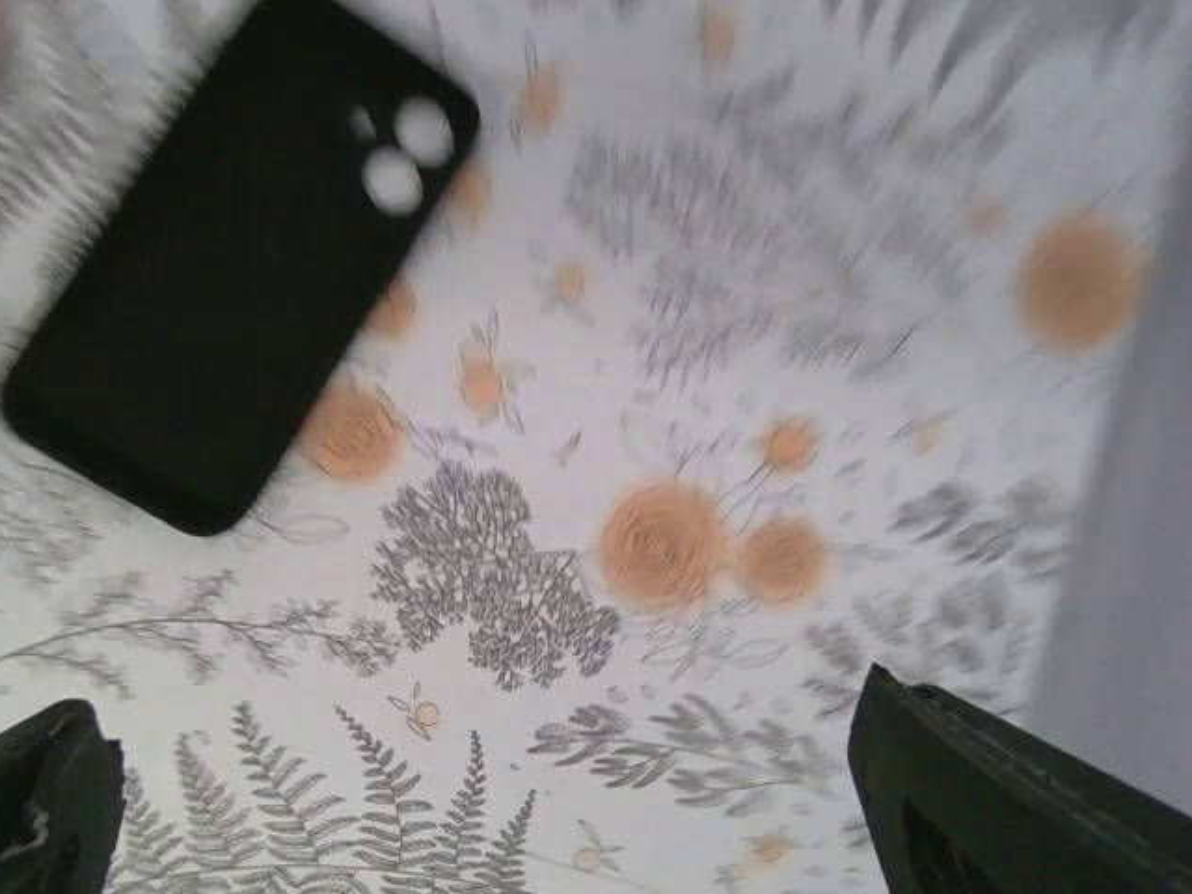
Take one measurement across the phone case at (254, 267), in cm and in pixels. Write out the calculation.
True size: about 7.5 cm
Opposite edges: (129, 189), (356, 331)
Apparent size = sqrt((356 - 129)^2 + (331 - 189)^2) = 268 px
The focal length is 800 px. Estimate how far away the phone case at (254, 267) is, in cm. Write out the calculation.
Depth = focal length * true size / apparent size = 800 * 7.5 / 268 = 22.4 cm
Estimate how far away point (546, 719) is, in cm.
25.4
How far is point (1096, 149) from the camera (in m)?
0.27
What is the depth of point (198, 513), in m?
0.23
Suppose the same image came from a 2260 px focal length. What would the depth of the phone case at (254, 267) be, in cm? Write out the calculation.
Depth = focal length * true size / apparent size = 2260 * 7.5 / 268 = 63.2 cm
